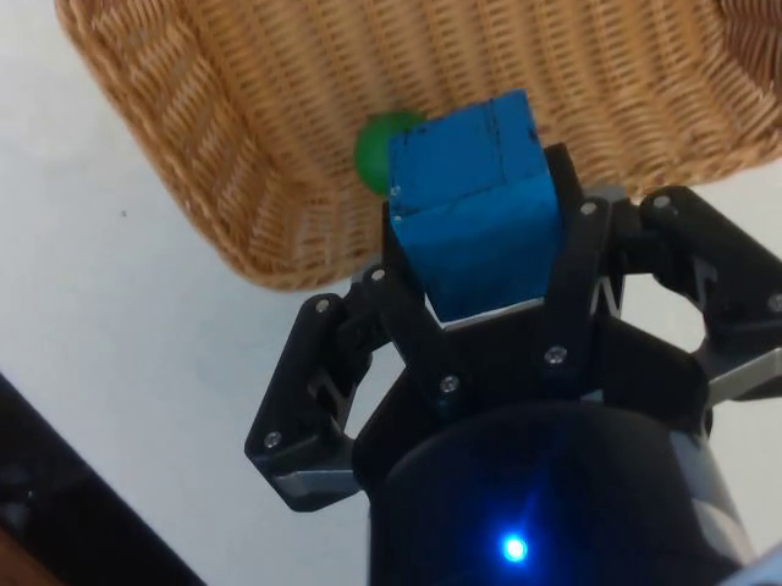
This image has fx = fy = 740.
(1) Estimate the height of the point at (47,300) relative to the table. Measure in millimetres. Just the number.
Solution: 0
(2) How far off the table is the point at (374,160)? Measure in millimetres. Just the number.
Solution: 41
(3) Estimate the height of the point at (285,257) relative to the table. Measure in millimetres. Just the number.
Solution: 48
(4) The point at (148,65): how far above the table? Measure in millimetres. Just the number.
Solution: 44
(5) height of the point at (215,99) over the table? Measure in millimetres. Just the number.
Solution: 19
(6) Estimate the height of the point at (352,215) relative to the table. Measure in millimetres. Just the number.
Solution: 33
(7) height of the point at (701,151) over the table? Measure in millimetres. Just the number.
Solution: 45
